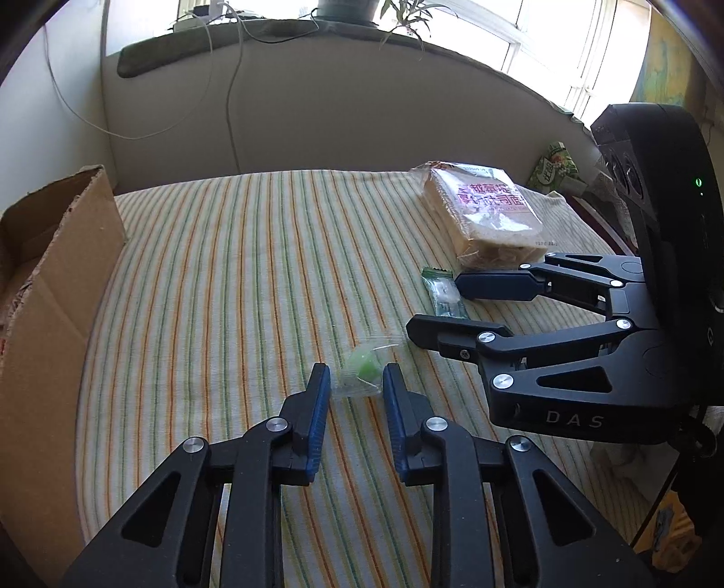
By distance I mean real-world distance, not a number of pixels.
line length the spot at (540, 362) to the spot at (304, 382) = 10.0 cm
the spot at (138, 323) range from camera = 12.1 cm
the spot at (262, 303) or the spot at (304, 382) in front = The spot at (304, 382)
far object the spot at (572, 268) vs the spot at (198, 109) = The spot at (198, 109)
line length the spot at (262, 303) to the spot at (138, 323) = 7.6 cm
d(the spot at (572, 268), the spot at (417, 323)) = 10.5 cm
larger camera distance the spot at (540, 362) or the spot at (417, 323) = The spot at (417, 323)
